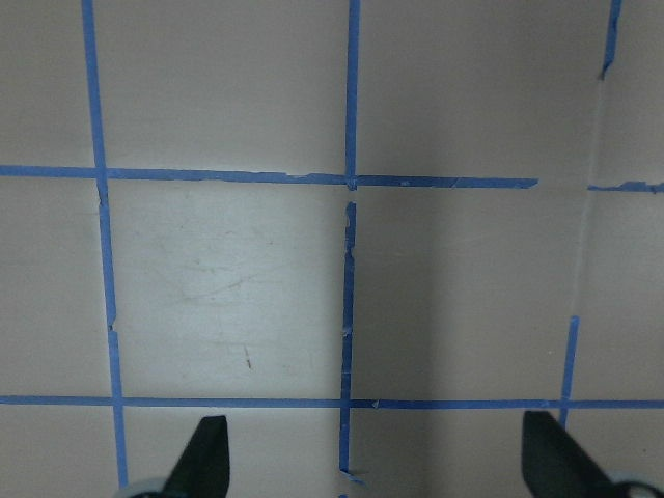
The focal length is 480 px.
Need depth of the table located at (375, 461) from the camera. (Unit: centimetres) A rough figure will do. Spell it out. fifty-three centimetres
From the camera, how far is the spot at (220, 375) (centimetres)? A rough figure will do. Spell it out. fifty-one centimetres
Depth to the spot at (270, 91), please. (Unit: centimetres) A rough figure will do. Spell it out. forty-five centimetres
What depth would a depth sensor at the camera report for the spot at (54, 370) (centimetres)? A rough figure will do. Spell it out. fifty centimetres
How far is the spot at (30, 245) from where the picture was taken (centimetres)? A rough figure will do. Spell it out. forty-seven centimetres
Find the distance between the spot at (465, 254) and the camera. (Unit: centimetres) A rough figure will do. Spell it out. forty-nine centimetres
I want to know how far the spot at (533, 103) is from the camera. (Unit: centimetres) A rough figure will do. Spell it out. forty-six centimetres
